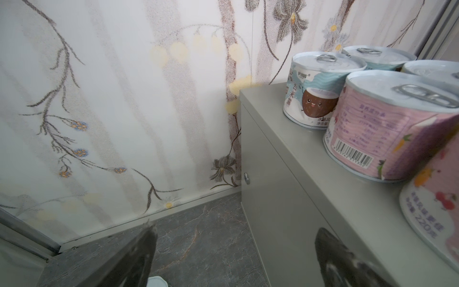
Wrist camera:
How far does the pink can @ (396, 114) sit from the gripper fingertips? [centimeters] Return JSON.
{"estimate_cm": 12.7}
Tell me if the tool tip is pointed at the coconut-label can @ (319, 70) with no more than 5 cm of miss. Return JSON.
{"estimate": false}
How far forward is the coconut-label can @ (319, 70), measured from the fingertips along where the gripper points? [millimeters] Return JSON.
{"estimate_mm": 107}
